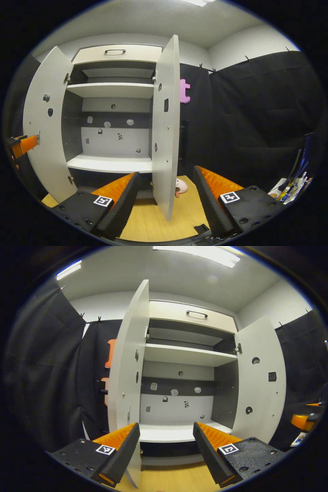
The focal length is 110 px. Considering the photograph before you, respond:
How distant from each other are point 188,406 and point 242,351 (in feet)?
0.663

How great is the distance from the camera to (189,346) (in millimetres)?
295

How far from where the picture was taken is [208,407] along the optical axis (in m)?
0.278

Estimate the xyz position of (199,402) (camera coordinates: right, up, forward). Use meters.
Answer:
(0.097, -0.105, 0.276)

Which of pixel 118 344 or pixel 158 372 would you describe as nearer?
pixel 118 344

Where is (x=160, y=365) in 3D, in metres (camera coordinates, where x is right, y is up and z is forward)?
(-0.007, 0.010, 0.277)

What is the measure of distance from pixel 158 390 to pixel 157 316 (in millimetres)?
193

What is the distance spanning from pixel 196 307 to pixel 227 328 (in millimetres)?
88

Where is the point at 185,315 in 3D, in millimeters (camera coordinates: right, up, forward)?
(45, 127, 197)

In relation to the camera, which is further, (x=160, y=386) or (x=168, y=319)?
(x=160, y=386)

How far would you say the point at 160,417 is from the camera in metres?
0.253

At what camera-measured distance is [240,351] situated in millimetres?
189

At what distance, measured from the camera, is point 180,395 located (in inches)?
10.68

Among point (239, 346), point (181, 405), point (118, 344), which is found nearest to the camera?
point (118, 344)

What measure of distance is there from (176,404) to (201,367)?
0.433 feet

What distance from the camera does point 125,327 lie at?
0.230 feet

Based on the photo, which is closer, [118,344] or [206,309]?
[118,344]

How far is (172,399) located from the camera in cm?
26.5

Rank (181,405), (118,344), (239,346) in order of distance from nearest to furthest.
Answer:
(118,344), (239,346), (181,405)

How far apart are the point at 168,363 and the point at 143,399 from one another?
0.122m

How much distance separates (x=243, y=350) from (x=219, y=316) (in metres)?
0.109

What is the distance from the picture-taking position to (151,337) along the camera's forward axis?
0.291m

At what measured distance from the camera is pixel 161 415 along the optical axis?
25.5 cm
